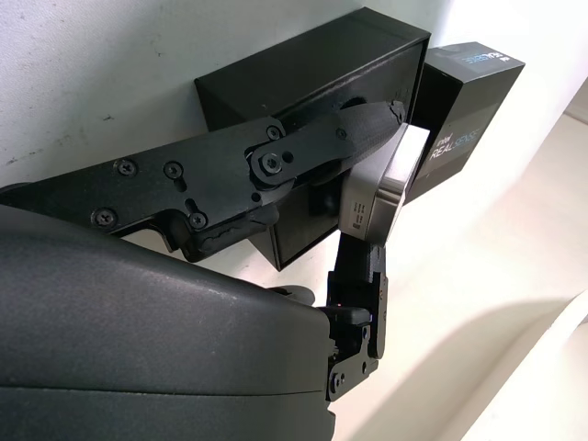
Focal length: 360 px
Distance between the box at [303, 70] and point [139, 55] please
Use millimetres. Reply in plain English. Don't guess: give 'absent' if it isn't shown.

roughly 55 mm

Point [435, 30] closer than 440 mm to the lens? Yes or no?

Yes

